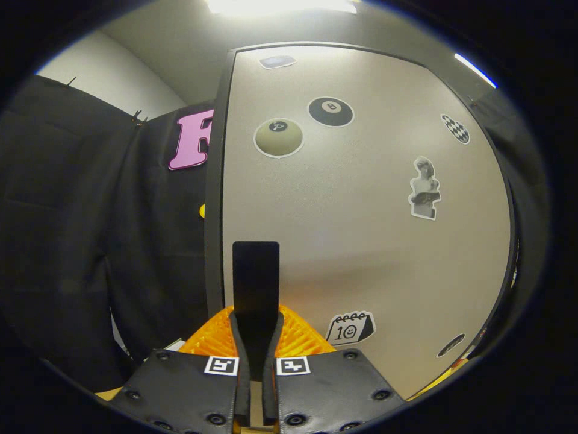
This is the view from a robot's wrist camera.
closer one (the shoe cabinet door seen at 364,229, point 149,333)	The shoe cabinet door seen at 364,229.
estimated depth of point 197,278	58 centimeters.
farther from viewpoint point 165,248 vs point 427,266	Point 165,248.
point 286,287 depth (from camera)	15 centimeters.
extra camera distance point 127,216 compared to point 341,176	46 centimeters.
